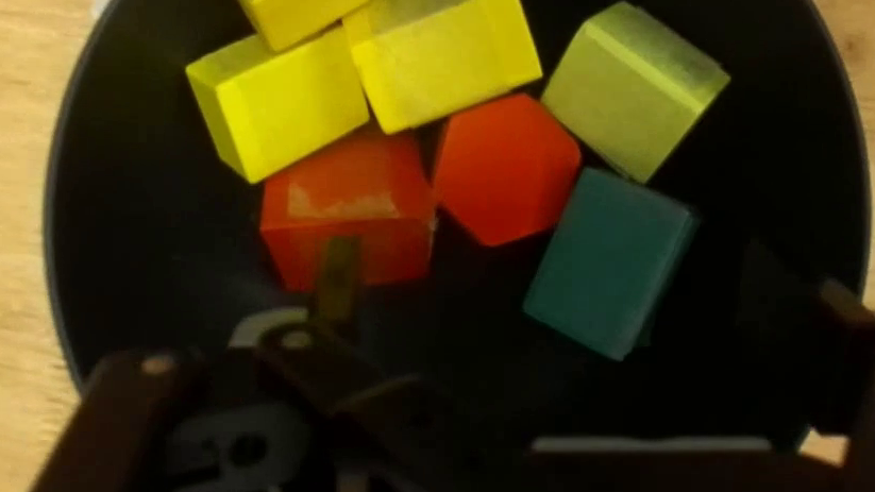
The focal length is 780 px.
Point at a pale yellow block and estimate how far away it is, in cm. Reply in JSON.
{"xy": [634, 94], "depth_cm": 18.7}
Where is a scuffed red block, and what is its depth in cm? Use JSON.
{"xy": [352, 186], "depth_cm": 18.8}
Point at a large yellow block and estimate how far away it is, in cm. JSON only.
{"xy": [441, 33], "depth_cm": 18.1}
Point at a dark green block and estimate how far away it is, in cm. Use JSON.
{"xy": [611, 264], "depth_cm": 19.4}
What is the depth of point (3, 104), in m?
0.214
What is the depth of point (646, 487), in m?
0.089
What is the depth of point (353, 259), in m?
0.146
